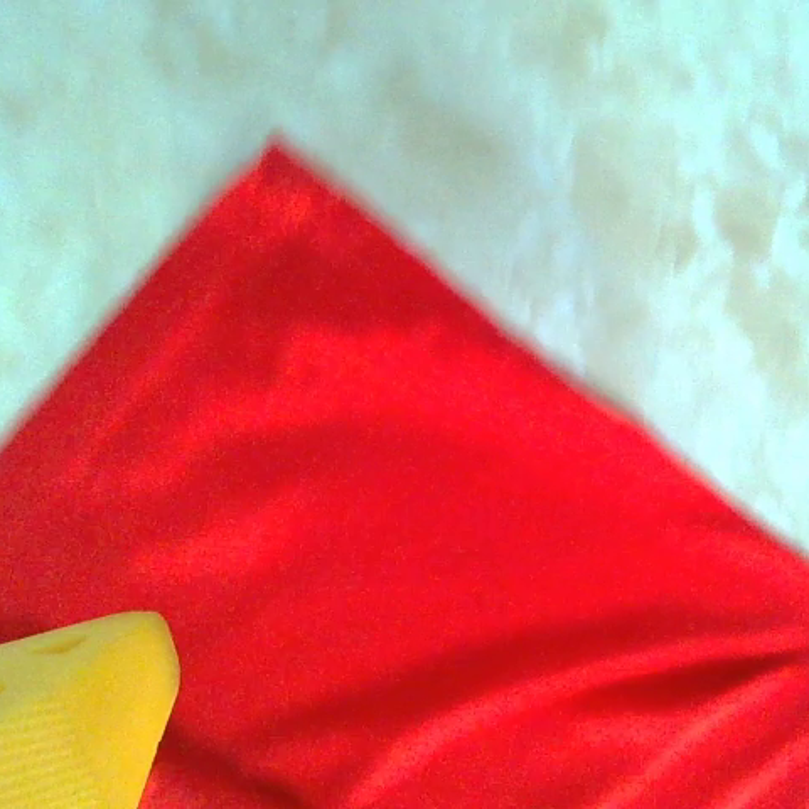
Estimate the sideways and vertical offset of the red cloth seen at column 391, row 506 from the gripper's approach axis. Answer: Left: 0.037 m / down: 0.054 m.
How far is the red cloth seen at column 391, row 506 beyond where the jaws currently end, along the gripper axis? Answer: 0.115 m.
